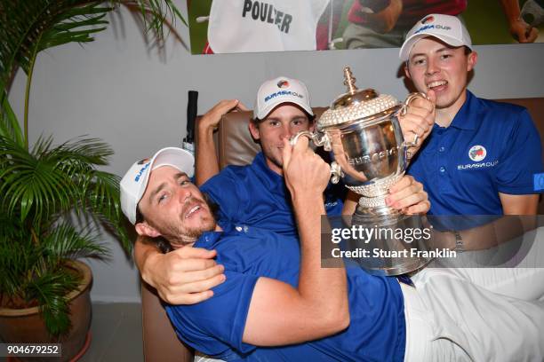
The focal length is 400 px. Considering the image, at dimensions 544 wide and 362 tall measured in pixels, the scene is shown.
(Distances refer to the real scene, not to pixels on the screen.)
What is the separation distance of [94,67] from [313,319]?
70.7 inches

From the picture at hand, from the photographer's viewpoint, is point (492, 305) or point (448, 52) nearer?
point (492, 305)

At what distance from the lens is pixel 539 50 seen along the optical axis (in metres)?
2.13

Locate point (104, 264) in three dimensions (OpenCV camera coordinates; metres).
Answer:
(-1.03, 0.52, 2.47)

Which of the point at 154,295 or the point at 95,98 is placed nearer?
the point at 154,295

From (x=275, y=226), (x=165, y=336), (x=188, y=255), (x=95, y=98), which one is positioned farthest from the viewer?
(x=95, y=98)

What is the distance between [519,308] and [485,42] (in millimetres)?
1449

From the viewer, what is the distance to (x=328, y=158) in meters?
1.73

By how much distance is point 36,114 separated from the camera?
2205 millimetres

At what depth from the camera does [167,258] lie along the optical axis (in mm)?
1146

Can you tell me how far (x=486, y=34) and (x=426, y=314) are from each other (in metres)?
1.58

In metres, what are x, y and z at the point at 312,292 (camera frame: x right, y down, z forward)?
(0.10, 0.28, 1.00)

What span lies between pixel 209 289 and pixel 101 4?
1.67m

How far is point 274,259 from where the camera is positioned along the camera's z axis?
49.0 inches

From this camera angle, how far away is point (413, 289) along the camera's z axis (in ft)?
4.18

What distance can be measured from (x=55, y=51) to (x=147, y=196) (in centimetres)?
126

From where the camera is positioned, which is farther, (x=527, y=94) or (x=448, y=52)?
(x=527, y=94)

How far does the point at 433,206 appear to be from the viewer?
1.59 m

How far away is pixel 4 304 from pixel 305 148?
66.7 inches

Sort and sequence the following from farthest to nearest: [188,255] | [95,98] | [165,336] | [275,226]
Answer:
[95,98] > [275,226] > [165,336] > [188,255]

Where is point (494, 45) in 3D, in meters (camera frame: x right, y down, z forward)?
(1.17, -0.71, 2.11)

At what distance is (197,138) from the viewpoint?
1.85 meters

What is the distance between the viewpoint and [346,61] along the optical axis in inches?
83.3
